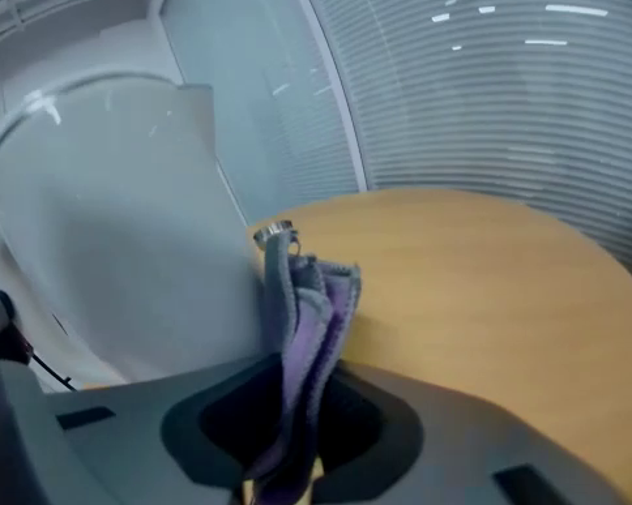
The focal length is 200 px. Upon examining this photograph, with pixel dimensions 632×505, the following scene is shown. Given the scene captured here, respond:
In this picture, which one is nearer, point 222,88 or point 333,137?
point 333,137

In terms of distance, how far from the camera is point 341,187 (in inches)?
28.85

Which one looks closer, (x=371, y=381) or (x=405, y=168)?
(x=371, y=381)

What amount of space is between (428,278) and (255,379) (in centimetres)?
25.3

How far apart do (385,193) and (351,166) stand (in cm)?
16.8

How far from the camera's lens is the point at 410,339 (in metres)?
0.19

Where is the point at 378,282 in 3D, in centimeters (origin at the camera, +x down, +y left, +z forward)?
(4.2, -8.7, 27.1)

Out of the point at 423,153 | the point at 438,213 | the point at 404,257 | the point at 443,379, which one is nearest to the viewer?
the point at 443,379

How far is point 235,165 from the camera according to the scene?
1131 millimetres

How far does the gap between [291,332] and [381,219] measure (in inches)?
15.60

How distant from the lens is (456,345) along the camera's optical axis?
166mm

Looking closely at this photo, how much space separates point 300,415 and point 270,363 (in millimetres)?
30

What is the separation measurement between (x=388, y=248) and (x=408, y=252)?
0.116 feet

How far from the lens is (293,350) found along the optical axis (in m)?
0.08

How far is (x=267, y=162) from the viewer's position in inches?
36.36

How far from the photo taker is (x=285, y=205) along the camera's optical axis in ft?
3.38

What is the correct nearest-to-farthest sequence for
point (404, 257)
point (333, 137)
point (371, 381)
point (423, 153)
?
point (371, 381) < point (404, 257) < point (423, 153) < point (333, 137)

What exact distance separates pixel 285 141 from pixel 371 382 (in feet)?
2.92

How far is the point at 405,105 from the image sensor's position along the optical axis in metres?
0.44

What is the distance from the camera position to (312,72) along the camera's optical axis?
1.691 ft

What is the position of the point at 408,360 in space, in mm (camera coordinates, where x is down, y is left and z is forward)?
(104, -90, 169)

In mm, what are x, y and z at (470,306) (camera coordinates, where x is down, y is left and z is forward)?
(61, -180, 195)

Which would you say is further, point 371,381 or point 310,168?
point 310,168
